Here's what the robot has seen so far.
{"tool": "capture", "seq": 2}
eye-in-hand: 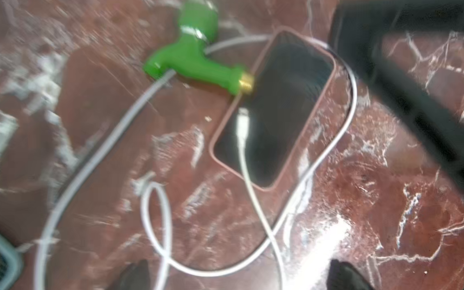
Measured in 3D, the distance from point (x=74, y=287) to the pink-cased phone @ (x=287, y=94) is 25.7 cm.
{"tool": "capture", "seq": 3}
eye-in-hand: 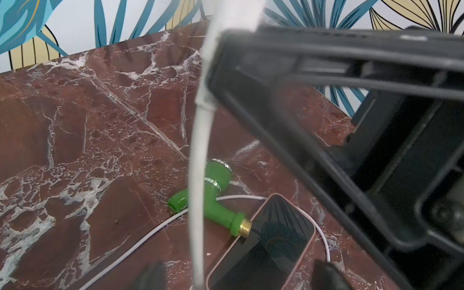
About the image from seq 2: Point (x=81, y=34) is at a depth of 27.6 cm.
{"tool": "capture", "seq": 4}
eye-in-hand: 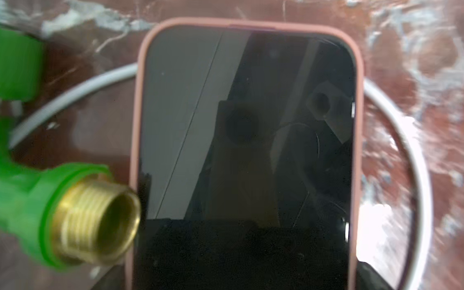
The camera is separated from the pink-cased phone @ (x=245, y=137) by 9.1 cm.
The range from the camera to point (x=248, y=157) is 9.2 cm.
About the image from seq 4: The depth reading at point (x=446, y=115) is 11.3 cm.
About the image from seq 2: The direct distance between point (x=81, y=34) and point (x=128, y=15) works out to 5.0 cm.
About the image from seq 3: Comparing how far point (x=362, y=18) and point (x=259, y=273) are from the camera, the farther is point (x=362, y=18).
